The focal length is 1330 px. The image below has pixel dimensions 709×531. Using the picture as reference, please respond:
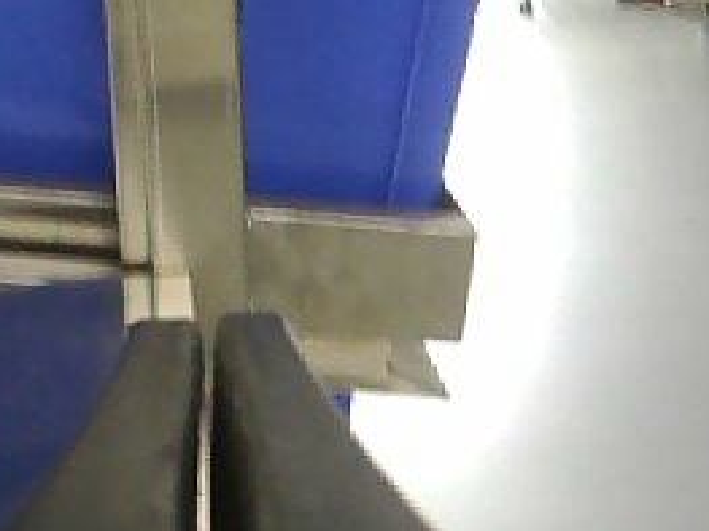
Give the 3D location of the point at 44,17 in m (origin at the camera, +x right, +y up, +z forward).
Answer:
(-0.169, 0.135, 0.711)

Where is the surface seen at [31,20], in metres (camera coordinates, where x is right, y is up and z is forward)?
(-0.177, 0.133, 0.711)

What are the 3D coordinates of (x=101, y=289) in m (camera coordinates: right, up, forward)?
(-0.124, -0.013, 0.658)

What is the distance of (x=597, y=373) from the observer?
242.7 centimetres

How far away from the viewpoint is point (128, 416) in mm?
100

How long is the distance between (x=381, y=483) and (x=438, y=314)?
2.270ft

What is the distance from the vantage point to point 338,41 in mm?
760

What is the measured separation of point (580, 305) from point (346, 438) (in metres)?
2.640

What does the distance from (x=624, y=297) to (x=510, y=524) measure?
81.0 centimetres

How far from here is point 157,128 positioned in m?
0.658

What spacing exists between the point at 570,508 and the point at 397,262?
1.369 m

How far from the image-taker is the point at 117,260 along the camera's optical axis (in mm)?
704

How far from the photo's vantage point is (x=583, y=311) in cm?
266.8

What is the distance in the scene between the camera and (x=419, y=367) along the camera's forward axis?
0.813m

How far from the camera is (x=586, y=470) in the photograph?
2157mm

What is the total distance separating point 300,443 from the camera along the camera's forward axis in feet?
0.314
